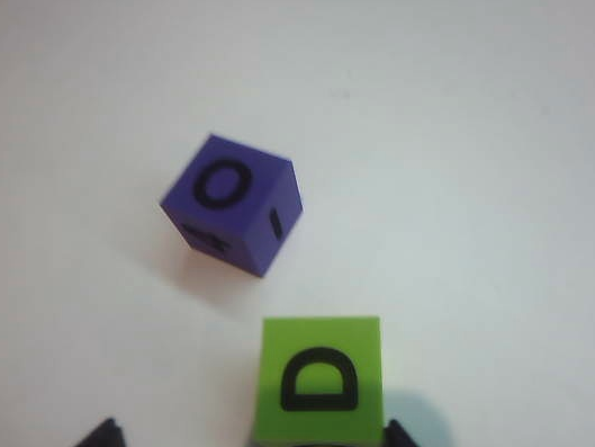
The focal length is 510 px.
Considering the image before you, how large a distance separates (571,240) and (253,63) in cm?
24.4

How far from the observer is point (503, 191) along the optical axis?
0.296m

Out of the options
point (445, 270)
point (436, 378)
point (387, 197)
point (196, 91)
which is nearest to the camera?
point (436, 378)

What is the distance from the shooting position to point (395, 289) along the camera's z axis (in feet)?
0.902

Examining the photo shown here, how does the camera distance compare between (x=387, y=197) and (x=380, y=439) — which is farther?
(x=387, y=197)

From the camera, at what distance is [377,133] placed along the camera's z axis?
1.087 feet

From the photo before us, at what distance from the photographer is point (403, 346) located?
0.850 feet

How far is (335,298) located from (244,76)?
0.614ft

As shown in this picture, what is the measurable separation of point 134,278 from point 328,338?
0.458ft

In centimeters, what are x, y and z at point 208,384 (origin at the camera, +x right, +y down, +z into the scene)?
(-4.6, 8.3, 26.3)

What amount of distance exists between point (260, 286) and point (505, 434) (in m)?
0.142

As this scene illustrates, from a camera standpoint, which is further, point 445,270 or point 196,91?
point 196,91

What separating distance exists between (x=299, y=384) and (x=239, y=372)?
0.214 ft

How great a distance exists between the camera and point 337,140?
0.333 metres

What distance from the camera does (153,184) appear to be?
336 millimetres

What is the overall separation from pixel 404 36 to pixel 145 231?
0.743 ft

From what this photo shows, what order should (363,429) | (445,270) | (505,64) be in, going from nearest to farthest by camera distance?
1. (363,429)
2. (445,270)
3. (505,64)

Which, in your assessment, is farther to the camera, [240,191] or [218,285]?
[218,285]

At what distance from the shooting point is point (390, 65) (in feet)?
1.180

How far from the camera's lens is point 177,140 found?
1.156 feet

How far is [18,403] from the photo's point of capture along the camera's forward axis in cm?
27.3

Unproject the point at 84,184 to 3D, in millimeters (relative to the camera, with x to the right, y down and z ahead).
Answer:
(-142, -26, 344)

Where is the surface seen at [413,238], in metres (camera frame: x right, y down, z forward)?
(0.066, 0.008, 0.289)
